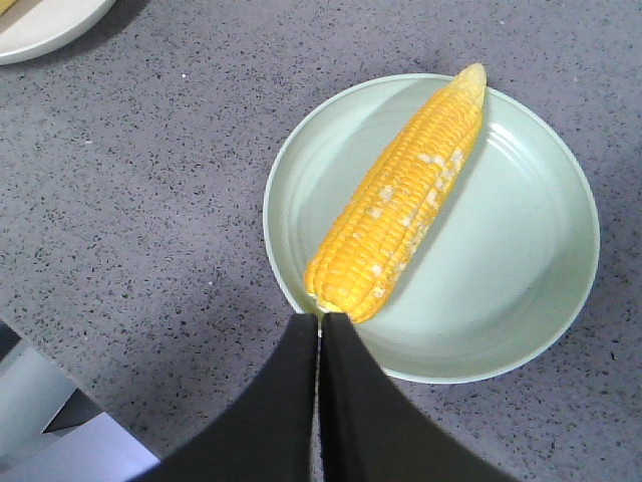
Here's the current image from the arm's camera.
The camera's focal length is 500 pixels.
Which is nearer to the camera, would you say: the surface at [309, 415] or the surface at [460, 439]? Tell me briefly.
The surface at [309, 415] sits closer.
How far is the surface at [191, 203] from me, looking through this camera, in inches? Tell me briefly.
The camera is 12.1 in from the surface at [191, 203].
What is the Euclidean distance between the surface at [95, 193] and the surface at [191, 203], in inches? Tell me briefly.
Looks like 2.3 in.
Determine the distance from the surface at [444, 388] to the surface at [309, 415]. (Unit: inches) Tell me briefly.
Around 8.3 in, point to point.
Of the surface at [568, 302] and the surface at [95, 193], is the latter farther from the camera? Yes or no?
Yes.
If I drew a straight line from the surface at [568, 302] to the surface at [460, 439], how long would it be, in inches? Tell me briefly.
It's about 3.6 in.
